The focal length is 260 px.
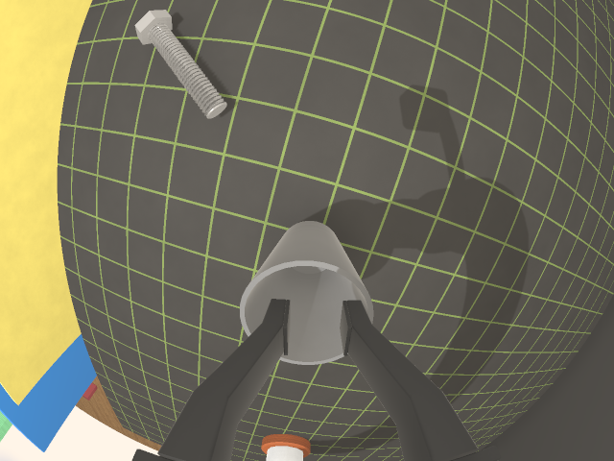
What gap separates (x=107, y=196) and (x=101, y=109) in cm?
9.4

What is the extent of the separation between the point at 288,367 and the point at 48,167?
715mm

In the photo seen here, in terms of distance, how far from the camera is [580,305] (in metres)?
0.263

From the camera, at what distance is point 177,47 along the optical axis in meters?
0.158

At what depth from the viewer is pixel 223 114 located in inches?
7.82

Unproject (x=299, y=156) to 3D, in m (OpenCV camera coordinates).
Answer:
(-0.006, -0.061, 0.210)

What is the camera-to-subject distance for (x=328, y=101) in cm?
19.4

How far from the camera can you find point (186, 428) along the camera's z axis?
5.6 cm

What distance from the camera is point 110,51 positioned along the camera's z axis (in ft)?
0.563

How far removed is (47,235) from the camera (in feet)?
1.497

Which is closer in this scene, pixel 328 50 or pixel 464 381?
pixel 328 50

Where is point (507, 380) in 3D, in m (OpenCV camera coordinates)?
(0.360, 0.269, 0.315)

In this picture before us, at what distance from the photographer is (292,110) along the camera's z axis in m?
0.197

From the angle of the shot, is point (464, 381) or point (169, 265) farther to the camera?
point (464, 381)

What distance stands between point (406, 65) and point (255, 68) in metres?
0.126

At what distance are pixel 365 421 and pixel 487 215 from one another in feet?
1.161

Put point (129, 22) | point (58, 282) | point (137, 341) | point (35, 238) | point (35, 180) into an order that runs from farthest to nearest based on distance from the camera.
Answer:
point (58, 282) > point (35, 238) > point (35, 180) > point (137, 341) > point (129, 22)
